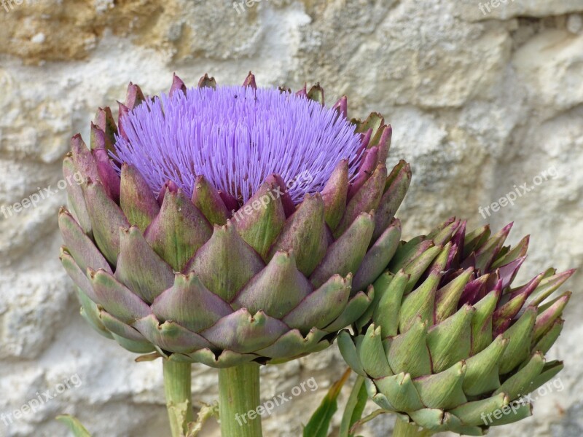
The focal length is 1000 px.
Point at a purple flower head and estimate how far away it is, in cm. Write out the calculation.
Pixel: (237, 140)
Opposite edges: (116, 136), (359, 145)
Size in the image = sqrt((359 - 116)^2 + (145 - 136)^2) = 243 px
Real size ≈ 9.3 cm
Distance = focal length * real size / size in the image = 1000 * 9.3 / 243 = 38.3 cm
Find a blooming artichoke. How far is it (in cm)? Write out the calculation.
Pixel: (228, 221)
Opposite edges: (65, 242), (400, 201)
Size in the image = sqrt((400 - 65)^2 + (242 - 201)^2) = 337 px
Real size ≈ 12.1 cm
Distance = focal length * real size / size in the image = 1000 * 12.1 / 337 = 35.9 cm
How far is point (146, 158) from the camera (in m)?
0.38
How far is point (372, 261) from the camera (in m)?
0.37
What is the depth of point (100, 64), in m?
0.49
